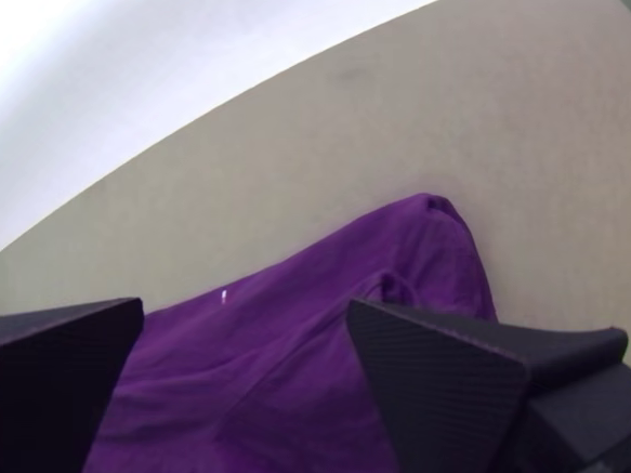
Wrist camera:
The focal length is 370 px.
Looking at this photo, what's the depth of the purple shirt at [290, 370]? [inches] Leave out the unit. 8.7
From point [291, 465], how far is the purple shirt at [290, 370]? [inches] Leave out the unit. 2.7
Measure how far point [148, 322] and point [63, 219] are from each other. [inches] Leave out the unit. 8.4
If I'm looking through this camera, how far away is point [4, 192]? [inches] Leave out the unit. 15.1
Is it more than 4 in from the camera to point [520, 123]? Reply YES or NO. YES
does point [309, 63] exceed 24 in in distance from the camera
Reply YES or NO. NO
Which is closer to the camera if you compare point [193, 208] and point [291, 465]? point [291, 465]
